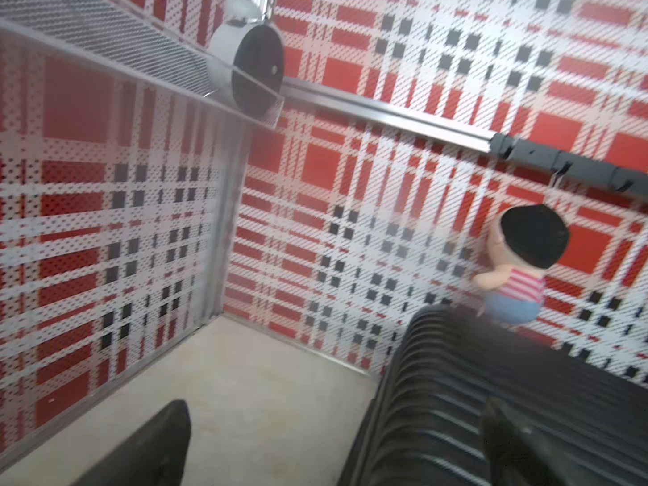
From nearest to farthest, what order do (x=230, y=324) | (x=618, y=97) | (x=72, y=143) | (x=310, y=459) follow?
(x=72, y=143) < (x=310, y=459) < (x=618, y=97) < (x=230, y=324)

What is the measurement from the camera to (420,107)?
0.511 m

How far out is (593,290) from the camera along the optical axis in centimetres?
50.5

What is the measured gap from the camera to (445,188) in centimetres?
53.1

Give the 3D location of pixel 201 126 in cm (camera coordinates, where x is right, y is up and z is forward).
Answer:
(-20.1, 18.0, 50.2)

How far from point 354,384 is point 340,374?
0.104ft

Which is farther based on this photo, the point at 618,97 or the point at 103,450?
the point at 618,97

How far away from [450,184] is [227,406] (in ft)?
1.615

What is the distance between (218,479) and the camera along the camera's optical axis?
0.345 m

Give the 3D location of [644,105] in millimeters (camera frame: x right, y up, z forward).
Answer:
(474, 190, 431)

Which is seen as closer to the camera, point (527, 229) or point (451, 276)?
point (527, 229)

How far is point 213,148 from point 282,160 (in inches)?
5.03

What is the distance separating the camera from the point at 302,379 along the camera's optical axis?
0.532 m

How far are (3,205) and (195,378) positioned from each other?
0.309 m

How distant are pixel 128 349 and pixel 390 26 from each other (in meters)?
0.662

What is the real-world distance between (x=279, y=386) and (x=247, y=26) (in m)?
0.498

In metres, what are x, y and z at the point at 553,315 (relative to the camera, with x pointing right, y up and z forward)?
(0.415, -0.123, 0.532)

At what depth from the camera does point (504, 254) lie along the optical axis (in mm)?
442

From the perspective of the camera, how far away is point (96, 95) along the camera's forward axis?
33.7 centimetres

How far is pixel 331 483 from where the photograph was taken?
374mm

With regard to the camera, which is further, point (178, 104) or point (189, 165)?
point (189, 165)

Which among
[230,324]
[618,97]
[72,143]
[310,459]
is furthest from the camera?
[230,324]

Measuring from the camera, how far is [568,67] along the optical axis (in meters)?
0.446
